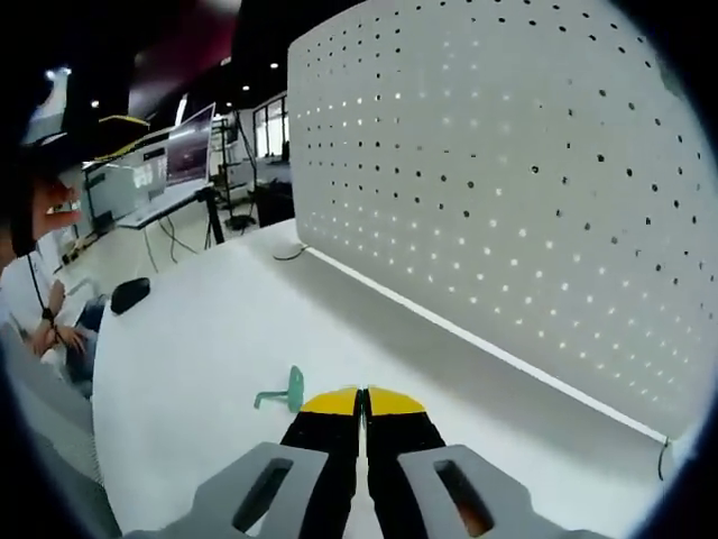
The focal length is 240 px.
* **depth of the loose hook:** 16.5 cm
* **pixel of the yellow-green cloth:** not in view
* **pegboard (x, y):** x=505, y=203
